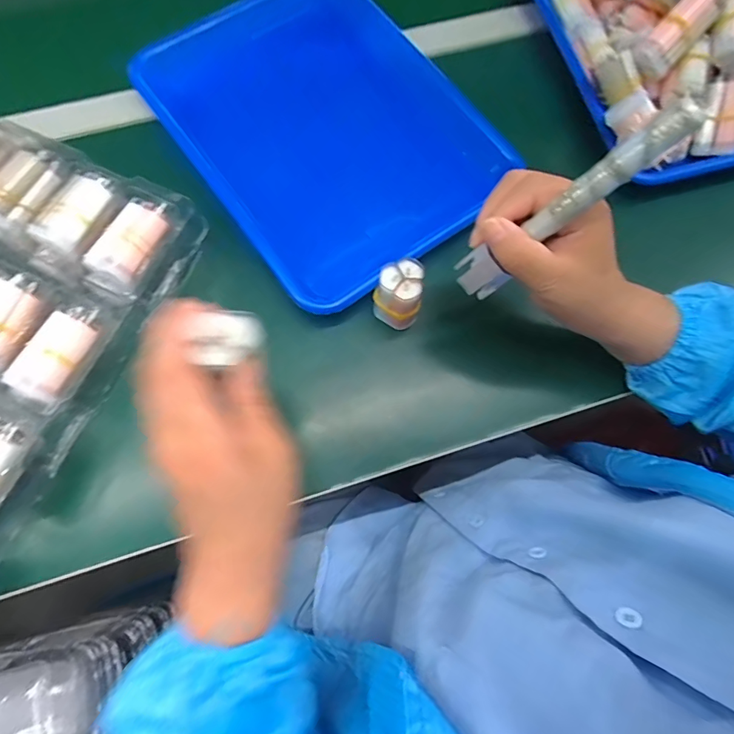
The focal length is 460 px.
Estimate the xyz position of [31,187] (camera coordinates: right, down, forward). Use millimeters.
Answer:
(-267, -143, 364)

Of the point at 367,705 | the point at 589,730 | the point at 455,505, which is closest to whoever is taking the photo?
the point at 589,730

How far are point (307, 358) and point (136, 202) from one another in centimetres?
20.3

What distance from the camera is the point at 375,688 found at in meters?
0.282

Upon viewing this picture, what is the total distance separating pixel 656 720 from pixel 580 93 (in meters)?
0.521

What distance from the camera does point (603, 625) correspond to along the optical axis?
0.786 ft

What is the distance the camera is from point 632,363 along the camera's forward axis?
14.31 inches

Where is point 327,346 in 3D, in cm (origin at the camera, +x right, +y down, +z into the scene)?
(-4.0, -2.1, 45.8)

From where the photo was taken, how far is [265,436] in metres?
0.251

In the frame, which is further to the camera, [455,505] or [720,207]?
[720,207]

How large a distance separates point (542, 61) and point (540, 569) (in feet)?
1.668

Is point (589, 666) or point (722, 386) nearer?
point (589, 666)

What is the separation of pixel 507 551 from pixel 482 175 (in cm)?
35.9

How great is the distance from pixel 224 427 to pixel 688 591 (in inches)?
10.08

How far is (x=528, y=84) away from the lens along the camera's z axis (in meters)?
0.506

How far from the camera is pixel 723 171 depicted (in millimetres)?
448

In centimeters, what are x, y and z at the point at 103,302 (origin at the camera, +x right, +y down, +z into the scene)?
(-20.4, -5.0, 35.3)

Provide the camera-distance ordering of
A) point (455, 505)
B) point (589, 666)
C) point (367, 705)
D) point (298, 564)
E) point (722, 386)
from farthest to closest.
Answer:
point (298, 564) → point (455, 505) → point (722, 386) → point (367, 705) → point (589, 666)

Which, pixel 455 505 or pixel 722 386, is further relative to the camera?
pixel 455 505

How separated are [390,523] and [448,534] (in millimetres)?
116

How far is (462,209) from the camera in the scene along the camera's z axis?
1.697 ft

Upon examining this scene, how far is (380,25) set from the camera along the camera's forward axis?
467mm

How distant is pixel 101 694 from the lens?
1.285ft
